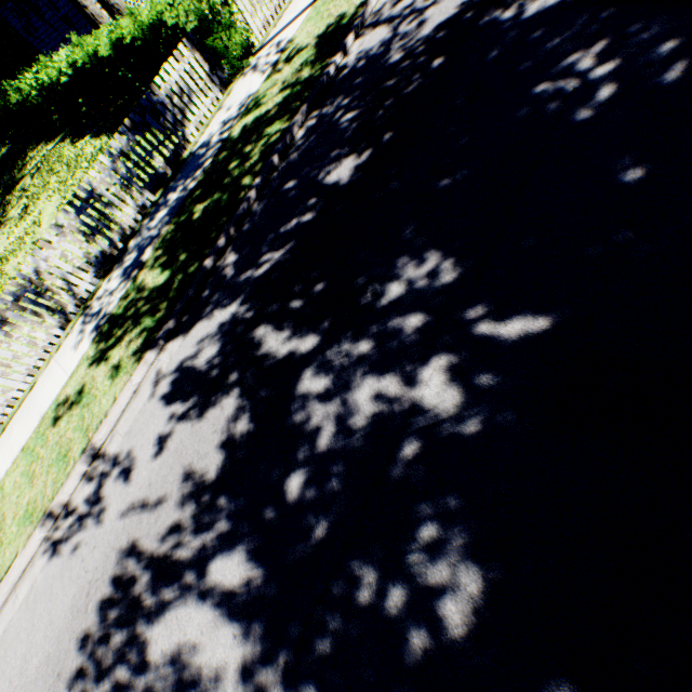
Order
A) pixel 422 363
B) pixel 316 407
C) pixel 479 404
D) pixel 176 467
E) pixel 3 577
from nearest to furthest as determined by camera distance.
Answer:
pixel 479 404
pixel 422 363
pixel 316 407
pixel 176 467
pixel 3 577

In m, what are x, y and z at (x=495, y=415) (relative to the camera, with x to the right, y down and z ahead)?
(1.31, 0.61, 3.02)

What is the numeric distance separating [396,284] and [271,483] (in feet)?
8.69

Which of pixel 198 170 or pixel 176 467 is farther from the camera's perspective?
pixel 198 170

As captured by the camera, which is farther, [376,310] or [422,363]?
[376,310]

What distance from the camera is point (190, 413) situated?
4.87 m

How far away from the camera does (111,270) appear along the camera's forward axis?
7.68 meters

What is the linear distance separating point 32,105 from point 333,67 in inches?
788

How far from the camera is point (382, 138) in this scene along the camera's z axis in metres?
5.20

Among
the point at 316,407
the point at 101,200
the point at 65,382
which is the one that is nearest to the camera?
the point at 316,407

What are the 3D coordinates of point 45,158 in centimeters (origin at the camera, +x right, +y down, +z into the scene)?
(-1349, -843, 1555)

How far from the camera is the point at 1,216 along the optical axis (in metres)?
15.5

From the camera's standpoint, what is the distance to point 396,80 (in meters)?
5.60

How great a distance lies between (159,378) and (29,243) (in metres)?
10.9

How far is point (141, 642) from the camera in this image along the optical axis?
3816mm

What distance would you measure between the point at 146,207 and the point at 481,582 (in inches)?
382

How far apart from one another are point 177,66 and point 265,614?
1026cm

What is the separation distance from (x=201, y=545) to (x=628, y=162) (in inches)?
235

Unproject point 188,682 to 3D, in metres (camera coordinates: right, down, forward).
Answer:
(-1.54, 3.30, 3.39)

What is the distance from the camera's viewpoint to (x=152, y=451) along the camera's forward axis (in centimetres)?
494

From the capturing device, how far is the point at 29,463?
20.3 ft

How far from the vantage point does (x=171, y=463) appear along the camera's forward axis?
4.67 metres

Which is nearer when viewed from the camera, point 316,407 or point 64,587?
point 316,407
